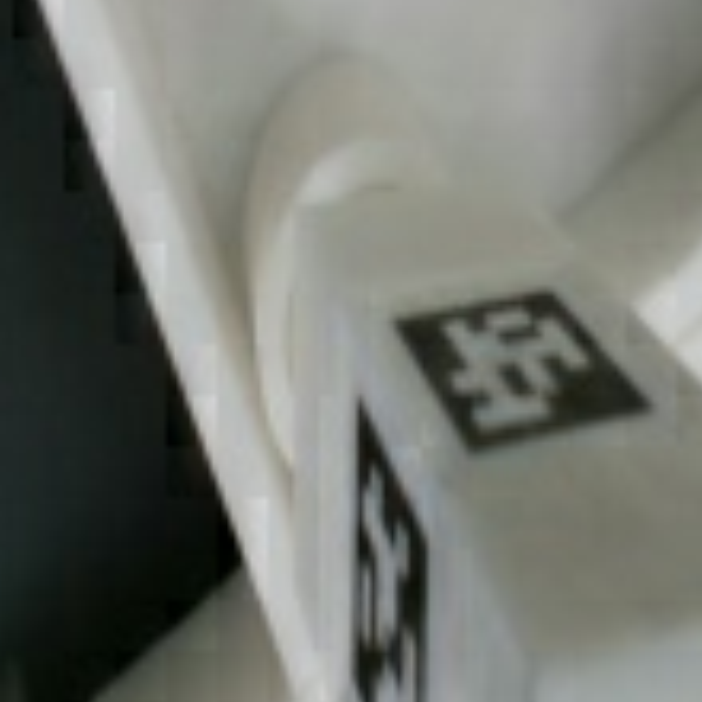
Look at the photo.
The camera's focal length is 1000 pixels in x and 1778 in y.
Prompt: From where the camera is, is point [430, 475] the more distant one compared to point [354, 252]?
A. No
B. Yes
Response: A. No

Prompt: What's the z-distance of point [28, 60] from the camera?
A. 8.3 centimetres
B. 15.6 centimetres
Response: B. 15.6 centimetres

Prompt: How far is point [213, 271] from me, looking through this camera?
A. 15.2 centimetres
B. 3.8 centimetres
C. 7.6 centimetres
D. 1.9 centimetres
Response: A. 15.2 centimetres

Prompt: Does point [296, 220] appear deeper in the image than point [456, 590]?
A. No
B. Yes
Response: B. Yes

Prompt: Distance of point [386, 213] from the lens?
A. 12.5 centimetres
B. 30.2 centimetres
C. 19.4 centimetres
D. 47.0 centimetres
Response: A. 12.5 centimetres

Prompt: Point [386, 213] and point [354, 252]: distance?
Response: 0.9 centimetres.

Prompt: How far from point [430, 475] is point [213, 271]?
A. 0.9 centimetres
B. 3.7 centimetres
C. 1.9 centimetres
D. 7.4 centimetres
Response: D. 7.4 centimetres

